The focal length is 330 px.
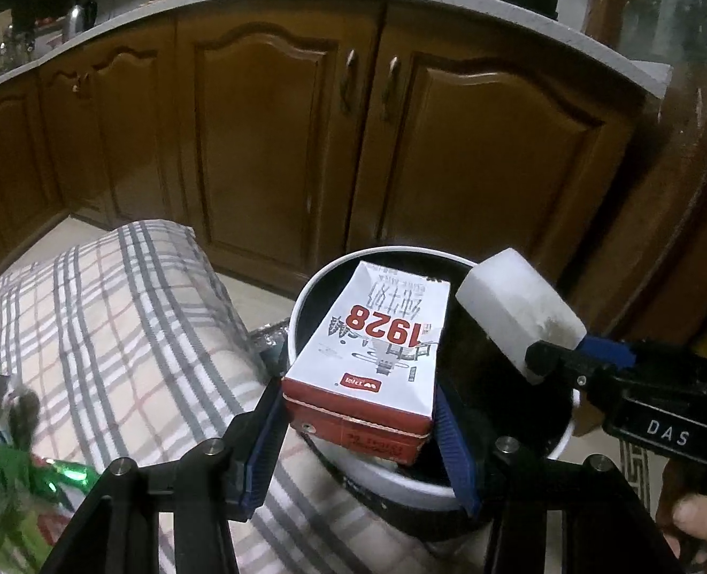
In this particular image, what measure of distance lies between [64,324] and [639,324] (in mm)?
823

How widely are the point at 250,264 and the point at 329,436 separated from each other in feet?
2.679

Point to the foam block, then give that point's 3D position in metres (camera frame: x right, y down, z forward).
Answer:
[516,318], at (0.097, 0.018, 0.186)

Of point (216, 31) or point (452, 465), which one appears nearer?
point (452, 465)

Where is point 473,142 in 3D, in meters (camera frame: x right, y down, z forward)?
(0.197, -0.238, 0.499)

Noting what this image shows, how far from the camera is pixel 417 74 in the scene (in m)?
0.455

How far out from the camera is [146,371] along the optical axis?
0.594ft

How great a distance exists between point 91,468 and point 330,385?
16.6 cm

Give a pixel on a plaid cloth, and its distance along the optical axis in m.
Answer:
[104, 339], 0.192 m

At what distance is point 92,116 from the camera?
70.7 centimetres

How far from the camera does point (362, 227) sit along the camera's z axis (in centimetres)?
68.0

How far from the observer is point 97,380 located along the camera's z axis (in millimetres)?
172

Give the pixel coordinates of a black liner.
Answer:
[498, 413]

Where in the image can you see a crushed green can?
[18,499]

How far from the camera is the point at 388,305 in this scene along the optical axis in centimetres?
14.2

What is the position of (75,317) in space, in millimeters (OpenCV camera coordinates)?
(-219, 23, 200)

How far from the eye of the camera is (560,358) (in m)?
0.155

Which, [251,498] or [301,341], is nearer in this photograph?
[251,498]

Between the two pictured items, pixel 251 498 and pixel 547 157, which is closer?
pixel 251 498

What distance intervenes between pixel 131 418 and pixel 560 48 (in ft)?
2.142

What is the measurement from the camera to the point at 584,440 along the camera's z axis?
28.67 inches
